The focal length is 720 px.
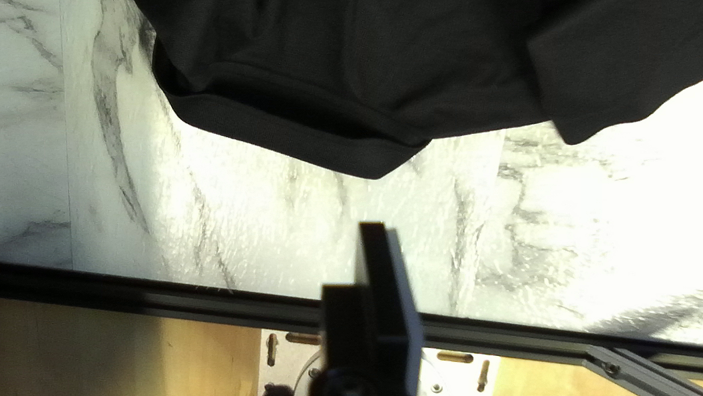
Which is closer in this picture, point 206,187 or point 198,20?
point 198,20

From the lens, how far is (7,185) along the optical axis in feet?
1.725

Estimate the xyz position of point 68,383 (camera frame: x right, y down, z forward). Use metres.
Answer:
(-0.243, 0.159, 0.592)

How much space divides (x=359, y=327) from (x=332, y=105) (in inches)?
14.92

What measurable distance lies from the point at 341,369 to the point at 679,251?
481mm

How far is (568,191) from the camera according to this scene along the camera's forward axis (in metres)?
0.515

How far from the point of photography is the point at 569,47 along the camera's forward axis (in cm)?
45.9

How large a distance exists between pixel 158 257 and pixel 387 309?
45.7cm

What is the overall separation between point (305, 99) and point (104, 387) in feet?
1.012

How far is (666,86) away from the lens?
1.553ft

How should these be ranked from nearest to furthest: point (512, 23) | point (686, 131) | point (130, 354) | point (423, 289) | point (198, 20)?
point (198, 20) → point (512, 23) → point (686, 131) → point (423, 289) → point (130, 354)

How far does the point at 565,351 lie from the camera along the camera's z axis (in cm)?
54.9

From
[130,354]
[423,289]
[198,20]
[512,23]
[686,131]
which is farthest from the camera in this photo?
[130,354]

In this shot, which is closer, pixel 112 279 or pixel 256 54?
pixel 256 54

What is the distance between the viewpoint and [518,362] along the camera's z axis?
0.564 metres

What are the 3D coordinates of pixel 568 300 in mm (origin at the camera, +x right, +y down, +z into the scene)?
(160, 76, 542)

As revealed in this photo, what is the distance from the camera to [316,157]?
48.7cm

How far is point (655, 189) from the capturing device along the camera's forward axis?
0.512m

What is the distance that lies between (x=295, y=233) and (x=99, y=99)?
6.67 inches

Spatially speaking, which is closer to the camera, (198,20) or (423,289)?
(198,20)

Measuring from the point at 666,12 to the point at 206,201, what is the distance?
1.051 ft

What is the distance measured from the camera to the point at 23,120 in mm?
509

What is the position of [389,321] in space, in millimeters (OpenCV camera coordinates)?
(6, 19, 110)
